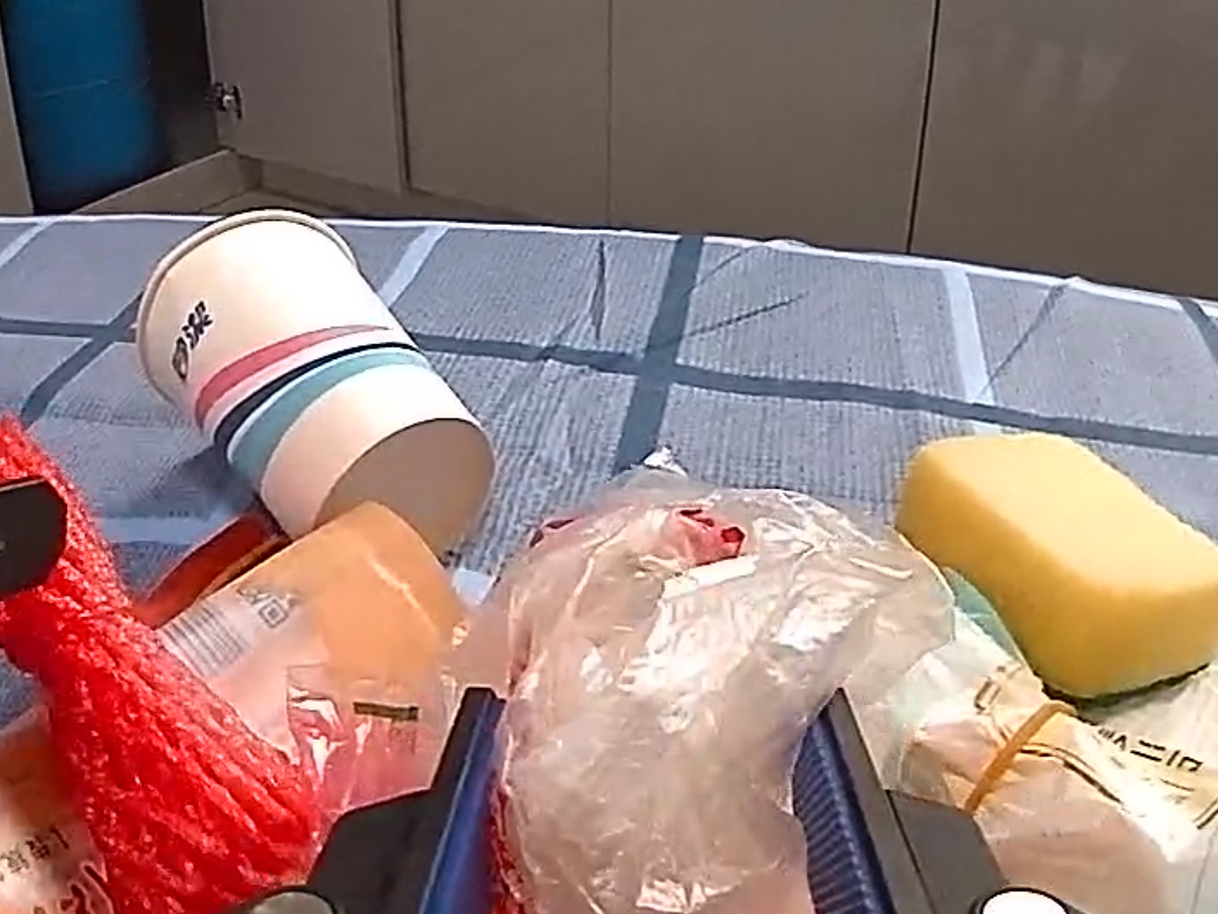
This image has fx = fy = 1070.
* **the paper cup at (261, 332) width:** 5.1 centimetres
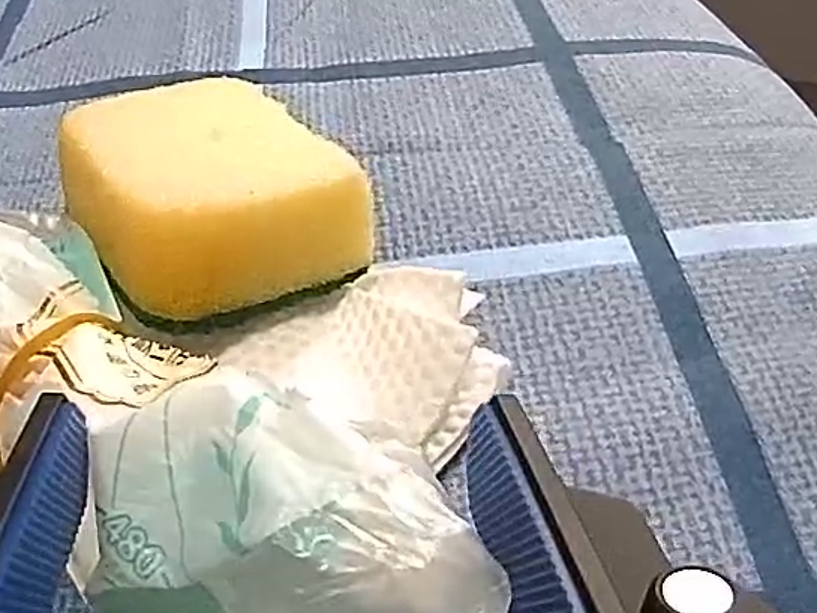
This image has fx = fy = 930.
* **the yellow sponge width:** 5.8 centimetres
